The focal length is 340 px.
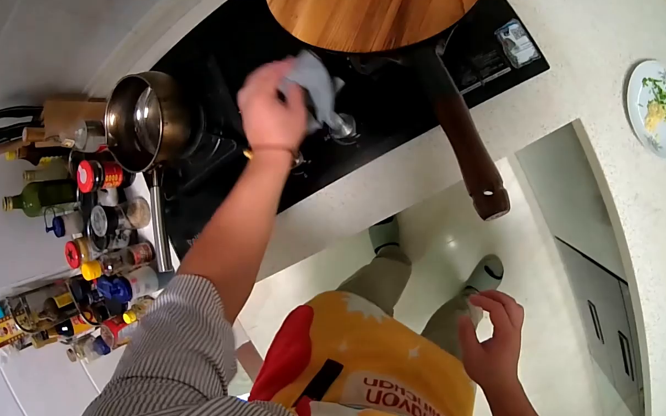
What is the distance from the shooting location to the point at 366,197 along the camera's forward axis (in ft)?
1.760

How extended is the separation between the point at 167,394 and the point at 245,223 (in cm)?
22.0

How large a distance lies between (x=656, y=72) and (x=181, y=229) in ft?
3.377

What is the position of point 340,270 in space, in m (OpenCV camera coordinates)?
(0.030, 0.263, 1.415)

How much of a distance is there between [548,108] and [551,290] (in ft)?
3.566

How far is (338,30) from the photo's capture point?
0.359 m

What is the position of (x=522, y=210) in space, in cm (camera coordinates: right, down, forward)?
(77.6, 0.9, 125.0)

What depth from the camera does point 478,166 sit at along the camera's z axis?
11.31 inches

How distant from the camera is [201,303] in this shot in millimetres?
343

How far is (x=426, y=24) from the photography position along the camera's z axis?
1.083 ft

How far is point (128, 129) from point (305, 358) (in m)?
0.540

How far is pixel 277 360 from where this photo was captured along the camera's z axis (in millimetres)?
605

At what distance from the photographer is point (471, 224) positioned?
1.259m

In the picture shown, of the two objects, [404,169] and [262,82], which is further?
[404,169]

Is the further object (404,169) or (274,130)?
(404,169)

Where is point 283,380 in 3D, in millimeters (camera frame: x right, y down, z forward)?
(-96, 311, 559)

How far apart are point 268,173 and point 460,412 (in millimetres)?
560

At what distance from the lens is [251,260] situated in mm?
420

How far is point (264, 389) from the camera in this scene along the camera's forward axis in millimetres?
544

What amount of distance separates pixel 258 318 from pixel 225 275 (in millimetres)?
1334
